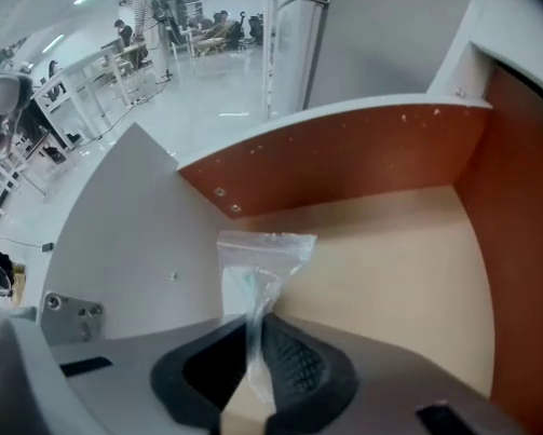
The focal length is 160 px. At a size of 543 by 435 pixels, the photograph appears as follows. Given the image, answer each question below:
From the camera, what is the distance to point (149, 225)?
0.351ft

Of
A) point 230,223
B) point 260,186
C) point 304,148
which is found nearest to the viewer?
point 304,148

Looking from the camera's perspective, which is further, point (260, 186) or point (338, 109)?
point (260, 186)

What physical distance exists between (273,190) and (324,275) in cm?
9.5

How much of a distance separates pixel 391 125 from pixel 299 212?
0.116m

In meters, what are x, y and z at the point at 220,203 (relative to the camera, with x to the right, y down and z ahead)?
(-0.058, -0.017, 0.181)

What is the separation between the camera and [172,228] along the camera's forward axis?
0.414ft

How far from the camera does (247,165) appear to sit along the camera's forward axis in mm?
132

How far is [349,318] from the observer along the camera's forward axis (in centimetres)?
11.8

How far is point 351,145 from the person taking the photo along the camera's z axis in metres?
0.108

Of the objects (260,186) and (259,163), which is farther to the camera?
(260,186)

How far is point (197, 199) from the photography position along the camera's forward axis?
0.160 metres

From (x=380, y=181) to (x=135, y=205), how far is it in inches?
8.16

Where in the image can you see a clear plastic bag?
[257,270]

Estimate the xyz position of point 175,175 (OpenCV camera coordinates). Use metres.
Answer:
(-0.090, -0.041, 0.137)

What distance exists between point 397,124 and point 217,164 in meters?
0.138

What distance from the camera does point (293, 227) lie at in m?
0.173

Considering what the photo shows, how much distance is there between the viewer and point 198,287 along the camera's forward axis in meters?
0.139

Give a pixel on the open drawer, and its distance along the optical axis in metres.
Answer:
[401, 279], 0.114 metres
